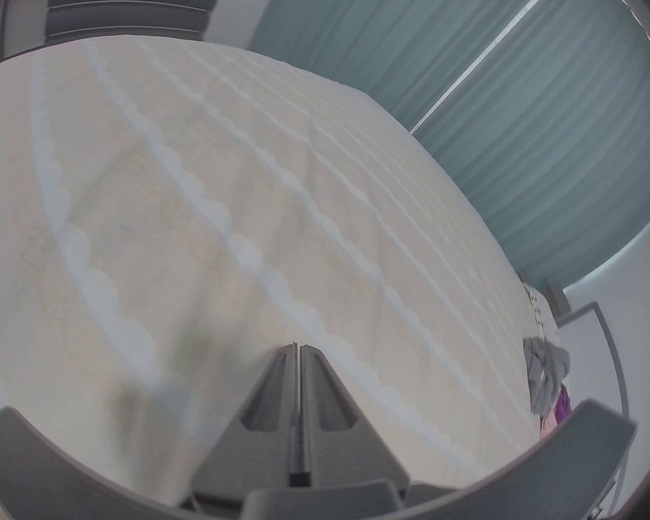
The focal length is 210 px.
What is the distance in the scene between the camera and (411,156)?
56.4cm

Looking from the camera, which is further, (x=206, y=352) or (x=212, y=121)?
(x=212, y=121)

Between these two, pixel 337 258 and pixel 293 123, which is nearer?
pixel 337 258

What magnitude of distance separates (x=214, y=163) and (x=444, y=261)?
327 millimetres

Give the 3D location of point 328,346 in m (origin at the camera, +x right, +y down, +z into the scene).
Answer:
(0.003, 0.054, 0.125)

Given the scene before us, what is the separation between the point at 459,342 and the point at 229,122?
0.354 m

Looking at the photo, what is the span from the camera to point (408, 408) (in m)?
0.138

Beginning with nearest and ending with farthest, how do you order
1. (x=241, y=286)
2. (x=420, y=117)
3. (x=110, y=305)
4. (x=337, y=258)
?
(x=110, y=305)
(x=241, y=286)
(x=337, y=258)
(x=420, y=117)

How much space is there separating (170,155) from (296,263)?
0.394 feet

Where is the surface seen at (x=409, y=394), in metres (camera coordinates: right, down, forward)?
(0.068, 0.105, 0.145)

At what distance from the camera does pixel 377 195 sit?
264 mm

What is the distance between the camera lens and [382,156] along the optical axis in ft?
1.221

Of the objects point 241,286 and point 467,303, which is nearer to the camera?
point 241,286

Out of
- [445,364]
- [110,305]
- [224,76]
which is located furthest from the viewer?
[224,76]

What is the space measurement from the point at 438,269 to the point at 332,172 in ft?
0.634

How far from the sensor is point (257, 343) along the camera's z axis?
0.332 ft

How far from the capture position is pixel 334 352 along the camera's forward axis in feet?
0.414

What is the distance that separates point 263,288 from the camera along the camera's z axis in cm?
11.7

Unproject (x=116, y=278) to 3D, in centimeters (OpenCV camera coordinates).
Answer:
(-9.7, 1.1, 7.0)

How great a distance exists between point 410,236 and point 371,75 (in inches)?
60.40

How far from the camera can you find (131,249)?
78 mm

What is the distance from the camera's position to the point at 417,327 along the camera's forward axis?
18.8 cm

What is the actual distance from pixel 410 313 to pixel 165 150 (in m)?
0.246
